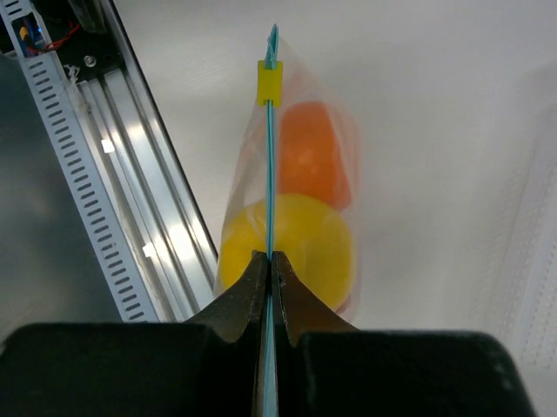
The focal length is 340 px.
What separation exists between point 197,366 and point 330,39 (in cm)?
44.8

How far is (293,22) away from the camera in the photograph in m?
0.414

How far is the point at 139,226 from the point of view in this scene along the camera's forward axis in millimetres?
403

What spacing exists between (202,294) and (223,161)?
15.9cm

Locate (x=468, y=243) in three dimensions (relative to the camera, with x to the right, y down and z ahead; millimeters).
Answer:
(224, 38, 398)

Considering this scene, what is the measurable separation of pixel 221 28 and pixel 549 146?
420mm

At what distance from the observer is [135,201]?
0.405m

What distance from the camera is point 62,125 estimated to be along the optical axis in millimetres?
412

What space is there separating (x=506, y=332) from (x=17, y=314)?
22.52 inches

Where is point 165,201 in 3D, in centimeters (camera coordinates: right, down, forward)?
(-13.4, -1.1, 40.5)

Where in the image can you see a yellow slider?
(268, 82)

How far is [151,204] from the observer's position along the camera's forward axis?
40.6cm

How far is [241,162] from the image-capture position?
1.318 feet

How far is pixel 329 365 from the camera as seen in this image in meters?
0.032

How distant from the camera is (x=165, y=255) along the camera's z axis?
1.316 ft
